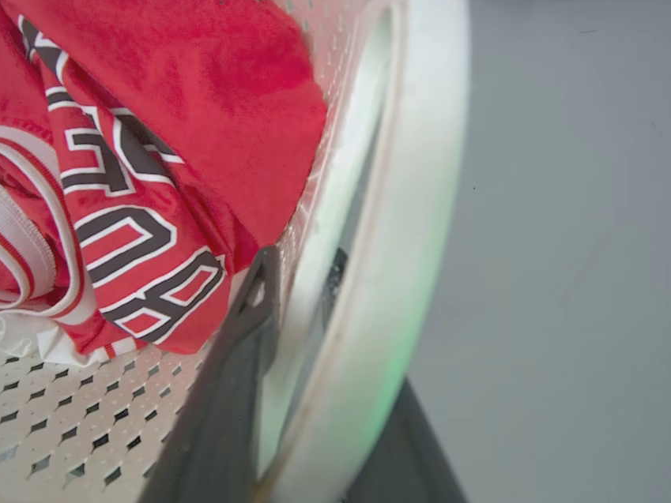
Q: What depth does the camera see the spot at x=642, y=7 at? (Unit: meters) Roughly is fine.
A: About 0.41 m.
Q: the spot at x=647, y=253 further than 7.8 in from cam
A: Yes
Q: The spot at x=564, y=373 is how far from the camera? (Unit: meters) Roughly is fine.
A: Around 0.31 m.
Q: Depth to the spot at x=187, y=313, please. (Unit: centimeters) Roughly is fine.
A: It's 17 cm away.
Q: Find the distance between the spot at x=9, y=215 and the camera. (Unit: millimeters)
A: It's about 162 mm away.
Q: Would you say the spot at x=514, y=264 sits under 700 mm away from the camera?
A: Yes
